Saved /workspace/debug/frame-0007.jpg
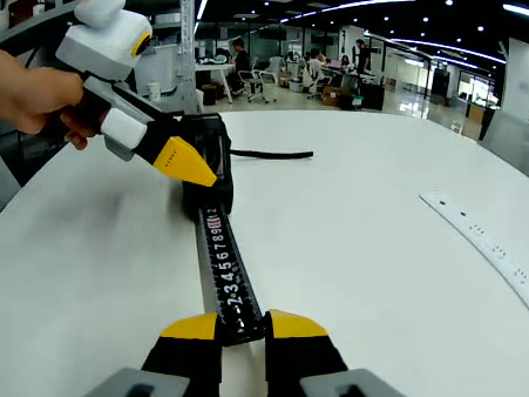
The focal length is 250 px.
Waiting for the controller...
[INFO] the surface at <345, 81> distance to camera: 431.0 centimeters
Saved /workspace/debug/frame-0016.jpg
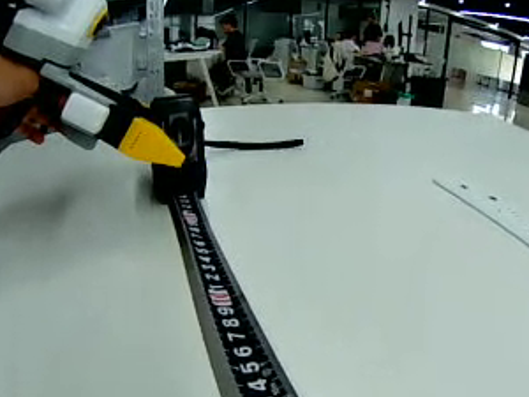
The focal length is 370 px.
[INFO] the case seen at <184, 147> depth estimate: 30.1 centimeters
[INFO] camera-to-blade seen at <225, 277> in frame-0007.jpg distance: 14.3 centimeters
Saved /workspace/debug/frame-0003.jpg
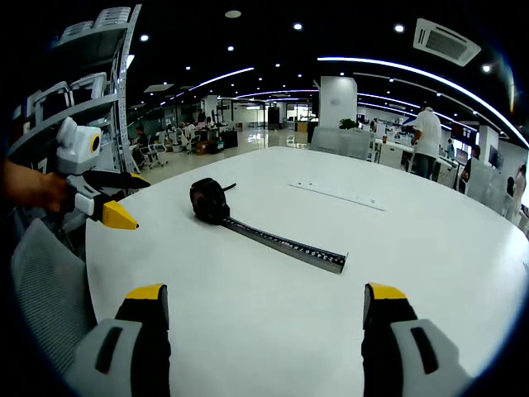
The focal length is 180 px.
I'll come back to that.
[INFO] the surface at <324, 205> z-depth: 41.7 centimeters
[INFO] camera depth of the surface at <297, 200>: 43.9 centimeters
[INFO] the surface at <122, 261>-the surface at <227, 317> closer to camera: The surface at <227, 317>
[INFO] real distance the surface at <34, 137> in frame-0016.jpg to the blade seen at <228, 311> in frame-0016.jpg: 24.2 centimeters
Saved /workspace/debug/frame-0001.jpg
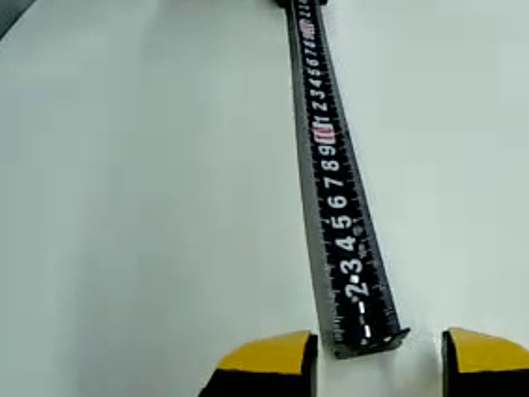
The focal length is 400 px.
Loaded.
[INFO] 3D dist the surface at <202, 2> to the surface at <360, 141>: 19.8 centimeters
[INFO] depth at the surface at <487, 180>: 17.3 centimeters
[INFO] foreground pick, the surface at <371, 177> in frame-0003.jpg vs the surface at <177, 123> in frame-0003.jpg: The surface at <371, 177> in frame-0003.jpg
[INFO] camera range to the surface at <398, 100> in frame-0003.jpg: 423.7 centimeters
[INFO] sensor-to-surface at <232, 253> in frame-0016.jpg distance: 24.4 centimeters
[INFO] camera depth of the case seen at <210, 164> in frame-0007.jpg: 20.1 centimeters
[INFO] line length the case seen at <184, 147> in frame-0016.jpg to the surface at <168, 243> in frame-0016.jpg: 8.4 centimeters
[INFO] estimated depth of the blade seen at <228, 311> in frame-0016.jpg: 17.5 centimeters
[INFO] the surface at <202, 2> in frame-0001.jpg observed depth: 30.2 centimeters
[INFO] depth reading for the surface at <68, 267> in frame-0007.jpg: 15.5 centimeters
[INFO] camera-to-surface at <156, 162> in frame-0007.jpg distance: 17.5 centimeters
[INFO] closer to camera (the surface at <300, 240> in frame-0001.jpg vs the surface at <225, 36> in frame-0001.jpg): The surface at <300, 240> in frame-0001.jpg
